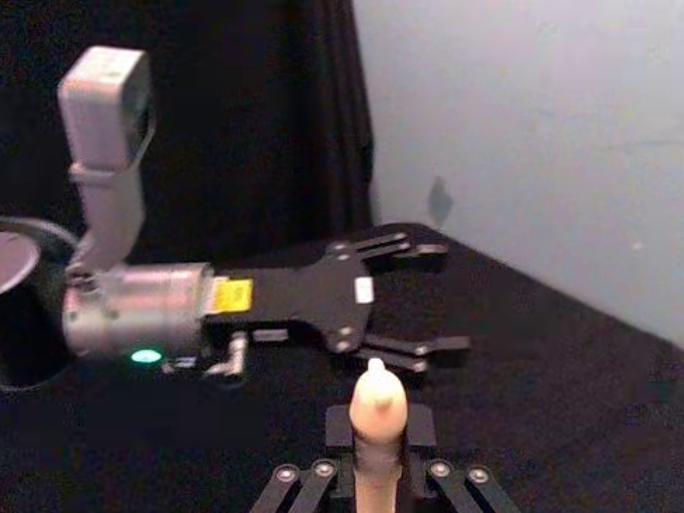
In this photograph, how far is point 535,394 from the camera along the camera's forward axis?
425 mm

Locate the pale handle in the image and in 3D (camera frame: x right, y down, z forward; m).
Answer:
[372,413], at (0.008, 0.041, 0.143)

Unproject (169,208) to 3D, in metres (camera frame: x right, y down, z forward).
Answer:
(-0.276, -0.077, 0.886)

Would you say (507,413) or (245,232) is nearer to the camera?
(507,413)

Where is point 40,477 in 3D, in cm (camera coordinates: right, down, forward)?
(-21.7, 15.8, 40.0)

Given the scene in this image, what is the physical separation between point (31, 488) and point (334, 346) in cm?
26.0

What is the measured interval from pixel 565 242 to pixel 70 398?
495 millimetres

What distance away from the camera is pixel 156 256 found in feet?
2.947

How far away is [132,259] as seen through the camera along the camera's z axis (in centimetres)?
88.4

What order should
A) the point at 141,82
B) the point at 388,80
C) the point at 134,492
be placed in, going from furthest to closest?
the point at 388,80, the point at 134,492, the point at 141,82

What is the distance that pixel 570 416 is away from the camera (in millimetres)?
396

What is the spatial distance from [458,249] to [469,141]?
0.143 meters

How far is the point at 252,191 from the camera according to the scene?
93.5 cm

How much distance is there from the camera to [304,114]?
0.935 meters

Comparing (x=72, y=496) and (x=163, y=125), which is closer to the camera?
(x=72, y=496)

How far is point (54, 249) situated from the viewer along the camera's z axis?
0.340m

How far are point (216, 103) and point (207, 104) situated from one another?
1.6 centimetres

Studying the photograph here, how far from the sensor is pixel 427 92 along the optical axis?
0.736 meters
